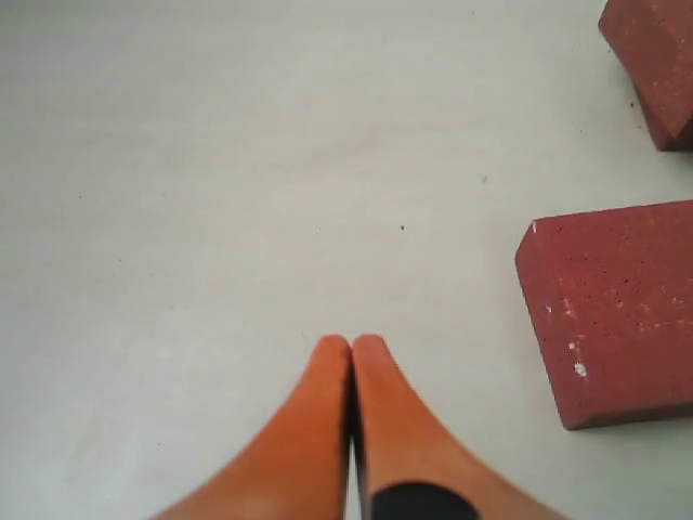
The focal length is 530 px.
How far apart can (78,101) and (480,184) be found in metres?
0.34

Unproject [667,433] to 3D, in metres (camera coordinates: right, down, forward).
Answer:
(0.188, 0.115, 0.313)

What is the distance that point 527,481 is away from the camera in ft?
0.99

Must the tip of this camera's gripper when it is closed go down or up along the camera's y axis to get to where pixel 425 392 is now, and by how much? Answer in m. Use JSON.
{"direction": "down", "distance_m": 0.064}

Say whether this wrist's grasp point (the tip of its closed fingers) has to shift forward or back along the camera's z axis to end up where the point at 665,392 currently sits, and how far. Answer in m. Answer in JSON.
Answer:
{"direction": "forward", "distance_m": 0.157}

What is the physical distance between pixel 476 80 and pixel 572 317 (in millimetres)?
243

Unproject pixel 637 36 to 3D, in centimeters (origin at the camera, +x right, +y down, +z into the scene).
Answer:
(20.6, -14.1, 38.0)

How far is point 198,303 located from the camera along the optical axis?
363 millimetres

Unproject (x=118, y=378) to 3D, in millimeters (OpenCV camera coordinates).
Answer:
(-142, 90, 338)

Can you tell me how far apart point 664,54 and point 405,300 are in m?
0.24

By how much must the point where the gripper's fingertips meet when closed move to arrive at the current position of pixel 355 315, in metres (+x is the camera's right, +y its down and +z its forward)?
(0.006, 0.021, 0.236)

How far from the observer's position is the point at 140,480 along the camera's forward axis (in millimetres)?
309

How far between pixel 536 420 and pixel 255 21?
418mm

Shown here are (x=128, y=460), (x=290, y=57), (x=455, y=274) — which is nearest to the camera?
(x=128, y=460)

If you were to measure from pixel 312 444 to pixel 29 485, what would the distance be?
0.31m

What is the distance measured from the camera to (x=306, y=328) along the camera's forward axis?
0.35 meters

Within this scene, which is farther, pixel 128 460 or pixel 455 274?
pixel 455 274

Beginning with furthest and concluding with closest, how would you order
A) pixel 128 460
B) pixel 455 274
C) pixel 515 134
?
pixel 515 134, pixel 455 274, pixel 128 460

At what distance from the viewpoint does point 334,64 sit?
478 mm

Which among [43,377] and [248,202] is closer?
[43,377]

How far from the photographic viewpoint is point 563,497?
0.980 feet

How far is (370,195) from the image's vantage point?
405 mm

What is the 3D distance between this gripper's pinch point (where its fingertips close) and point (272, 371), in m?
0.23

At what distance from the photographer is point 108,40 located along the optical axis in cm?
50.0

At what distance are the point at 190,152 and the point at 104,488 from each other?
0.804ft

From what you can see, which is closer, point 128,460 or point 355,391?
point 355,391

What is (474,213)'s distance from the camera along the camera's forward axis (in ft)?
1.29
